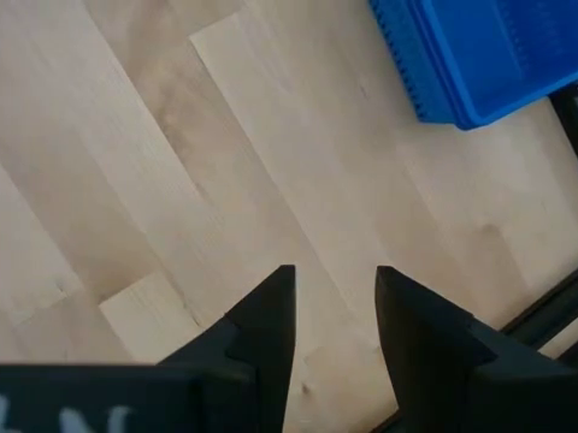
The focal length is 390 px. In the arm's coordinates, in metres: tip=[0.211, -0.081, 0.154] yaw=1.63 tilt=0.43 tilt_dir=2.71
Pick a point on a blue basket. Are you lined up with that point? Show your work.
Blue basket: pixel (488, 53)
Spot straight below the gripper: (263, 248)
Offset right in the picture ≈ 0.170 m
Offset up in the picture ≈ 0.147 m
Picture right, in the arm's axes = (cos(yaw), sin(yaw)) = (cos(1.63), sin(1.63)) = (-0.059, 0.998)
Picture up, in the arm's axes = (-sin(yaw), cos(yaw)) = (-0.998, -0.059)
Move = offset right × picture right + offset up × picture up = 0.170 × (-0.059, 0.998) + 0.147 × (-0.998, -0.059) = (-0.157, 0.161) m
New position = tip + move = (0.211, -0.081) + (-0.157, 0.161) = (0.054, 0.080) m
Length of the move = √((-0.157)² + 0.161²) = 0.225 m
Lined up (within 0.02 m)? 0.225 ≥ 0.02, so no
